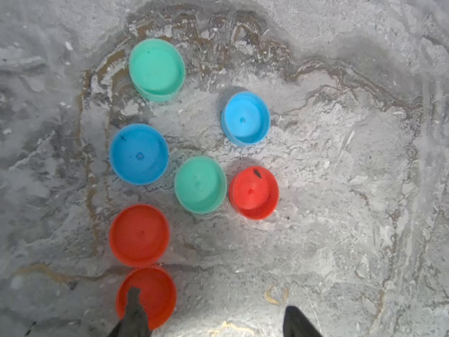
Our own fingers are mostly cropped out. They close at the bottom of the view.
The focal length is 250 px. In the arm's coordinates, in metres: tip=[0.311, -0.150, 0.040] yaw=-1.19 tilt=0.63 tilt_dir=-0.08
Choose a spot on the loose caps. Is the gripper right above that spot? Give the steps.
Loose caps: pixel (199, 184)
Going straight down, the gripper lands at: (196, 294)
Gap right in the picture ≈ 0.000 m
Gap up in the picture ≈ 0.052 m
Picture right, in the arm's axes = (cos(yaw), sin(yaw)) = (cos(-1.19), sin(-1.19)) = (0.372, -0.928)
Picture up, in the arm's axes = (-sin(yaw), cos(yaw)) = (0.928, 0.372)
Move = gap right · picture right + gap up · picture up = 0.000 · (0.372, -0.928) + 0.052 · (0.928, 0.372) = (0.048, 0.019) m
Goal = tip + move = (0.311, -0.150) + (0.048, 0.019) = (0.359, -0.131) m
Distance to move = √(0.048² + 0.019²) = 0.052 m
Lined up (within 0.02 m)? 0.052 ≥ 0.02, so no
